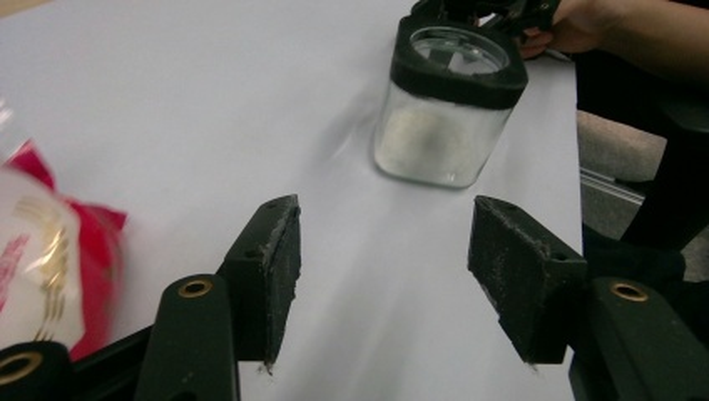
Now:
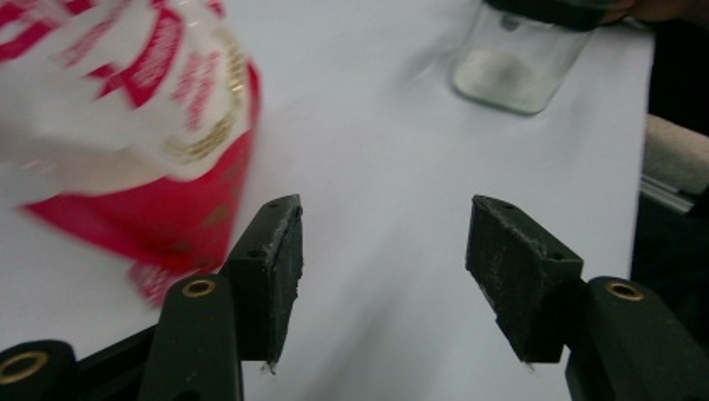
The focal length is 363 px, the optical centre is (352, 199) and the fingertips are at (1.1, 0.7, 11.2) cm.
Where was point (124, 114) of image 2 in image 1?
out of view
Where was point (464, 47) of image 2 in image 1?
[381, 120]
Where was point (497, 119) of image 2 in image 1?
[427, 197]
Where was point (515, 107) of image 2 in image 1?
[445, 183]
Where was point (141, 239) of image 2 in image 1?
out of view
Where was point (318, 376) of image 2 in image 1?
out of view
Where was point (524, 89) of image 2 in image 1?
[451, 161]
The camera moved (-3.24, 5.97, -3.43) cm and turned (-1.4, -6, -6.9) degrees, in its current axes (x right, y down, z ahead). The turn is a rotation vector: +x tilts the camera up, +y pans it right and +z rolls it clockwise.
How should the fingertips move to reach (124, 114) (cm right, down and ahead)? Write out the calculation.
Match in image 1: out of view, so can't triangulate
Depth by eye ≈ 10.4 cm
Right of the camera = (x − centre x) × depth ÷ focal length = (124 − 352) × 10.4 ÷ 363 = -6.5 cm
Down from the camera = (y − centre y) × depth ÷ focal length = (114 − 199) × 10.4 ÷ 363 = -2.4 cm
From the fingertips = (right, down, depth) − fingertips = (-6.5, -2.4, 10.4) − (1.1, 0.7, 11.2) = (-7.6, -3.1, -0.8) cm
Between the fingers? no
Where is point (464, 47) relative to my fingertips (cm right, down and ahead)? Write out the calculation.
Match in image 1: (381, 120)
Lens distortion: small
With the camera's turn undone = (381, 120) rotated by (1.4, 6, 6.9) degrees = (430, 116)
Shift in y = 116 − 47 = 69 px
Pixels from centre = 116 − 199 = -83 px
Depth = (focal length × move down − pixels from centre × move ahead) ÷ shift = (363 × 5.97 − (-83) × (-3.43)) ÷ 69 = (2167.11 − 284.69) ÷ 69 = 1882.42 ÷ 69 = 27.3 cm
Right of the camera = (x − centre x) × depth ÷ focal length = (464 − 352) × 27.3 ÷ 363 = 8.4 cm
Down from the camera = (y − centre y) × depth ÷ focal length = (47 − 199) × 27.3 ÷ 363 = -11.4 cm
From the fingertips = (right, down, depth) − fingertips = (8.4, -11.4, 27.3) − (1.1, 0.7, 11.2) = (7.3, -12.1, 16.1) cm
Between the fingers? no
